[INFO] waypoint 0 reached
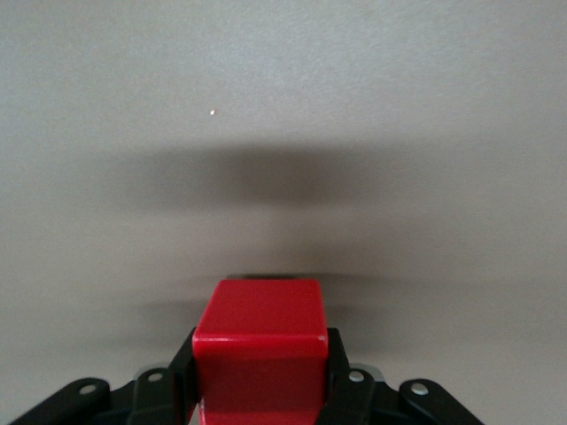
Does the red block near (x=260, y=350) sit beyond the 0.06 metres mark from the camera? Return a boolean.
true
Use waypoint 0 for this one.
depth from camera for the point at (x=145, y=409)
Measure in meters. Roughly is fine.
0.09 metres
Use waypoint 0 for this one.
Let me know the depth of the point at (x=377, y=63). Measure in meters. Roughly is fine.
0.15 metres
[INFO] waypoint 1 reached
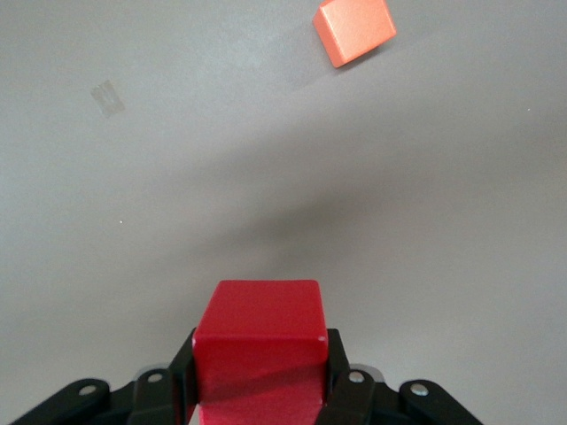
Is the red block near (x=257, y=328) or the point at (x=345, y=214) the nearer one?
the red block near (x=257, y=328)
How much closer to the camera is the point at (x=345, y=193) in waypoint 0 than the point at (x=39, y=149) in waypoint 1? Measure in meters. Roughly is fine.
0.18 metres
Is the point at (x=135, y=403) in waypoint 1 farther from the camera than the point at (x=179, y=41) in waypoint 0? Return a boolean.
false
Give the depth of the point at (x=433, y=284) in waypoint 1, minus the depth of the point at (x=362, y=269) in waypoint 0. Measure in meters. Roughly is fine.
0.24 metres
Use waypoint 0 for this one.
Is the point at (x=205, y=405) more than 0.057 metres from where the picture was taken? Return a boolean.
true
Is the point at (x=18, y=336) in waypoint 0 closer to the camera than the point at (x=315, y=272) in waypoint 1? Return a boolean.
true
